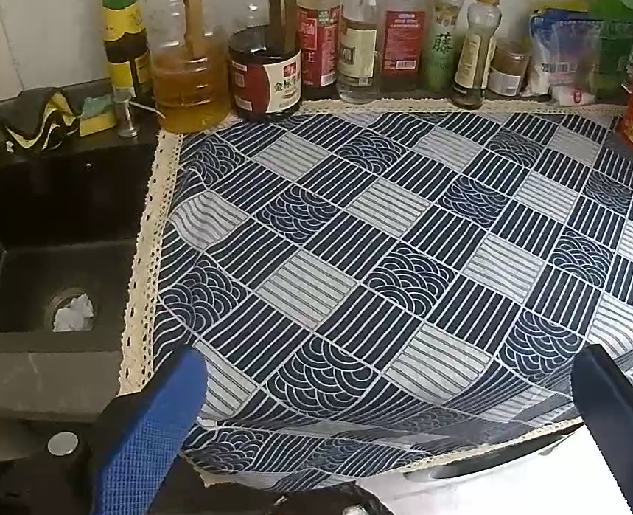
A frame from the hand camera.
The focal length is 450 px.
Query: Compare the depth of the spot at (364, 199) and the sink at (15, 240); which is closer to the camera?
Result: the spot at (364, 199)
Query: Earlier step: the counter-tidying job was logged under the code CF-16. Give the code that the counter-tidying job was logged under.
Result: CF-16
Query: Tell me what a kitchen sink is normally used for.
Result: It is normally used for washing dishes, food and hands.
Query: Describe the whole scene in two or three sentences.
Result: A patchwork-style cloth in navy and white with a cream lace edge is spread over a kitchen counter. Bottles, jars and bags stand in a row along the back, and a dark sink is on the left. Two gripper fingers reach in from the lower left and lower right.
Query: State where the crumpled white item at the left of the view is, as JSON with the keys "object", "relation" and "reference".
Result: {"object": "crumpled white item", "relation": "in", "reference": "sink"}
